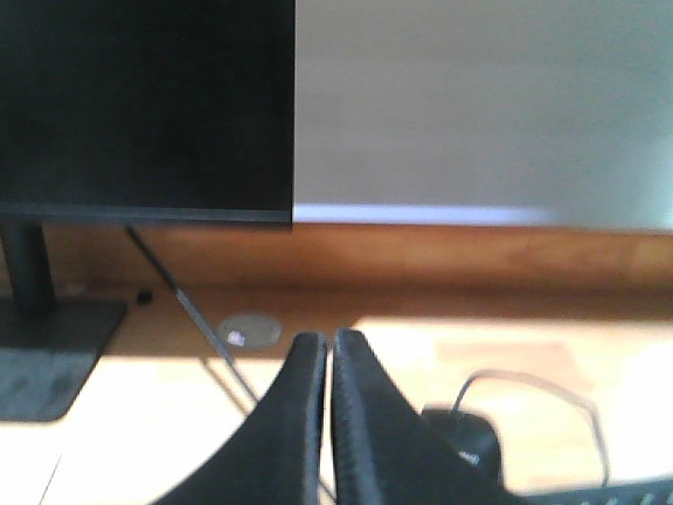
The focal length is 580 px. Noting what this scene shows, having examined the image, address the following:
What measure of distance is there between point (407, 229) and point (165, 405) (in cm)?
32.0

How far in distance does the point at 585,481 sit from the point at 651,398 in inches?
5.51

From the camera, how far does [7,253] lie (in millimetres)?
558

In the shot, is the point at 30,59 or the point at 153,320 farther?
the point at 153,320

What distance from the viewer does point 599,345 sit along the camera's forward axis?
1.990ft

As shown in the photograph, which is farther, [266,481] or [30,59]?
[30,59]

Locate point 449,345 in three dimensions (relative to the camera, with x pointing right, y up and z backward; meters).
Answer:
(0.113, -0.093, -0.587)

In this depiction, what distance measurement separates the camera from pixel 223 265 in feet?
2.180

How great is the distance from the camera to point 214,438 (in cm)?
45.8

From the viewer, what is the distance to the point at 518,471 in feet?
1.488

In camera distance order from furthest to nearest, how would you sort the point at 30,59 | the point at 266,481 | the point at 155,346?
the point at 155,346 > the point at 30,59 > the point at 266,481

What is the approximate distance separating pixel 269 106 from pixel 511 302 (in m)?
0.393

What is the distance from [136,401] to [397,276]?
322 millimetres

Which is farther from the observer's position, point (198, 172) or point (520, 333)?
point (520, 333)

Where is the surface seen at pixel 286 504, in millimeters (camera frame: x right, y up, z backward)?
(-5, -27, -63)

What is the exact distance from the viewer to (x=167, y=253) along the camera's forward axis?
0.654 meters

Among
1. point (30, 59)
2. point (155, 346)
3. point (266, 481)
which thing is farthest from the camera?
point (155, 346)

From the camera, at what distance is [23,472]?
1.368 ft

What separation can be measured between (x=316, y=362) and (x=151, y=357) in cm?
48.8

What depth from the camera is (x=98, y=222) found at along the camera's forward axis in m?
0.455

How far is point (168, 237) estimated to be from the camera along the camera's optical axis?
0.645 metres

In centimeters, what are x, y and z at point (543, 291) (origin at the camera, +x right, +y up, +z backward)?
(24.6, -4.6, -69.6)

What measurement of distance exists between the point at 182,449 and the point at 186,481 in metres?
0.407
